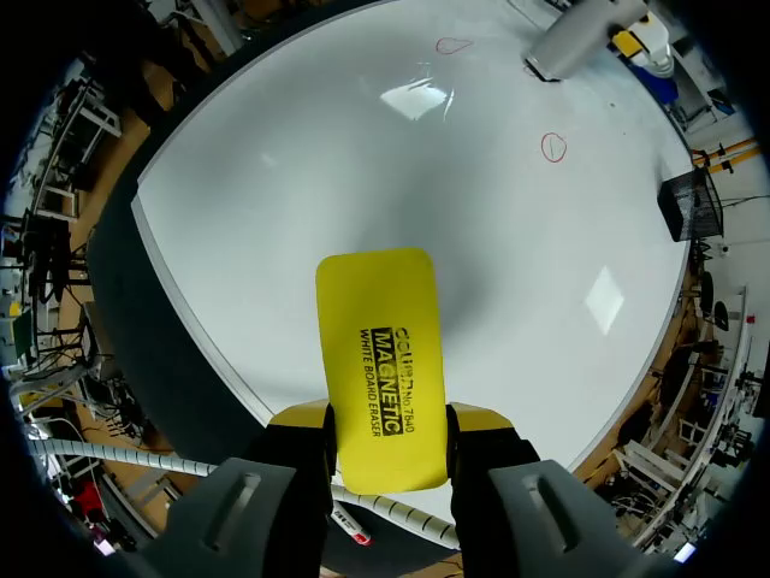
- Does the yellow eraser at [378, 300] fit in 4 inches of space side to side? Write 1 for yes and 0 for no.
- 1
